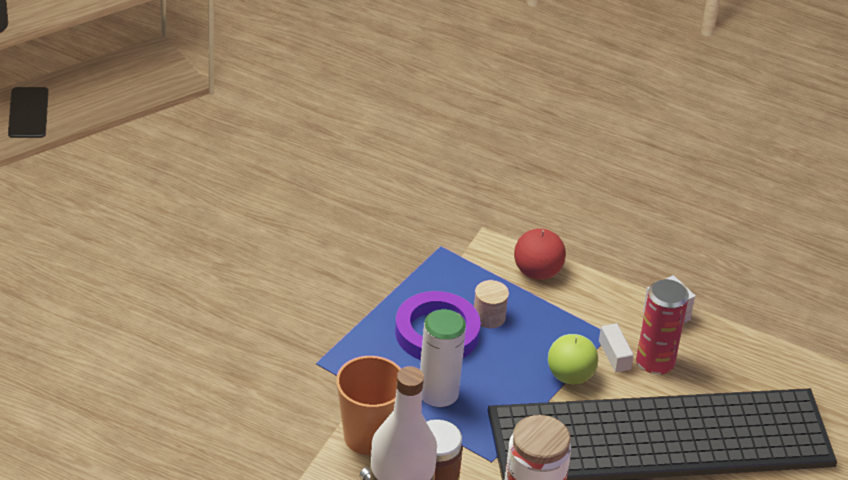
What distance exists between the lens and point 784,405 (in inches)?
111.88

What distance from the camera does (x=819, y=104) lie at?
4.489m

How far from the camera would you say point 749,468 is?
9.065 feet

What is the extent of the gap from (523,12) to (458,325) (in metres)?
2.014

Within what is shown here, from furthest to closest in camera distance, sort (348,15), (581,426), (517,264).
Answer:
1. (348,15)
2. (517,264)
3. (581,426)

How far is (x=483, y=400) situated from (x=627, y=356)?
203 millimetres

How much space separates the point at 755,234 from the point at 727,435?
1.433m

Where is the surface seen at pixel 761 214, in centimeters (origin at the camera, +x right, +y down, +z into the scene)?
(65.7, -5.0, 422.3)

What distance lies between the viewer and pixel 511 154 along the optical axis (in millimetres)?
4309

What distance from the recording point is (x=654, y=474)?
2.747m

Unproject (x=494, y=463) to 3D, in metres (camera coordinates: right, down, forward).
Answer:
(0.090, 0.284, 2.758)

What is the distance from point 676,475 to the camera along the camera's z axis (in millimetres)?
2754

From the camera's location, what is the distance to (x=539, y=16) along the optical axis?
465.2 cm

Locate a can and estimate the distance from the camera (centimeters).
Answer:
[662,326], 282.4 centimeters

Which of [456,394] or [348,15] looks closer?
[456,394]

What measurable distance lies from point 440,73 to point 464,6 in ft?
0.793

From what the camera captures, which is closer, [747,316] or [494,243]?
[494,243]

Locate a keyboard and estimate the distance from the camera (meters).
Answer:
(680, 434), 2.788 meters

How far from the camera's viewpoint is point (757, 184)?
4289 mm
